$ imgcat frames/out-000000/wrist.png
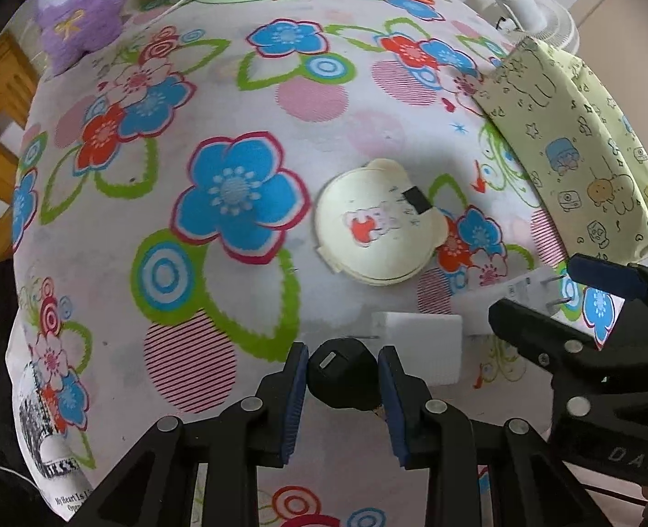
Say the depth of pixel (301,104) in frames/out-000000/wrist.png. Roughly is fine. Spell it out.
eighteen centimetres
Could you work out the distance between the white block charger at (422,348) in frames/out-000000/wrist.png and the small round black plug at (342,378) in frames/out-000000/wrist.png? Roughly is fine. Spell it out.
five centimetres
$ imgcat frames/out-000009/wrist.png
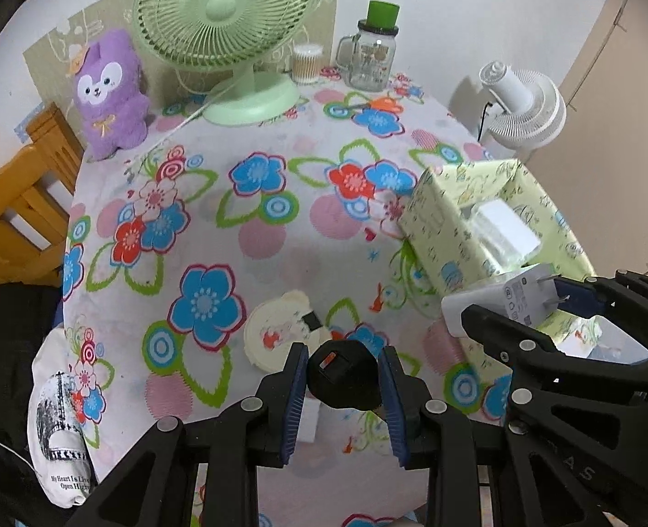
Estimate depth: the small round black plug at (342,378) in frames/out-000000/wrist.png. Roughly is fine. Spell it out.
eleven centimetres
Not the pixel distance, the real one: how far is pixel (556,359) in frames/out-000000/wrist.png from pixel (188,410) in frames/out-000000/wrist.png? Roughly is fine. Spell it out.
eighteen centimetres
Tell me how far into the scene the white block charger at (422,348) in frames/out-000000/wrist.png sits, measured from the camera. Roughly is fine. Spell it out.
thirteen centimetres
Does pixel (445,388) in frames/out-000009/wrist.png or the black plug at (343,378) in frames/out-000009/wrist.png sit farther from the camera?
pixel (445,388) in frames/out-000009/wrist.png
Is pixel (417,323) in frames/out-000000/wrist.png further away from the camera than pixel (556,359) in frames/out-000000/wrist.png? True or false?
true
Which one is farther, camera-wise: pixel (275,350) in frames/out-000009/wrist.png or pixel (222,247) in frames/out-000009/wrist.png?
pixel (222,247) in frames/out-000009/wrist.png
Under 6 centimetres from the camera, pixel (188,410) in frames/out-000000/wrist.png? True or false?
false
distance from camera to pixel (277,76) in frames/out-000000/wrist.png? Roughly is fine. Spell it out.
nineteen centimetres
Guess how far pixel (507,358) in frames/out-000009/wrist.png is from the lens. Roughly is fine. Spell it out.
nine centimetres
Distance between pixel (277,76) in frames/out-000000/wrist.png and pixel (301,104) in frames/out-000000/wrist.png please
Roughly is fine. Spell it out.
four centimetres
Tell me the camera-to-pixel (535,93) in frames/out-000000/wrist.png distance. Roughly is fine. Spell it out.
fifteen centimetres
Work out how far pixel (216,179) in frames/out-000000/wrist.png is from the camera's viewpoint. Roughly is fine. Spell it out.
sixteen centimetres
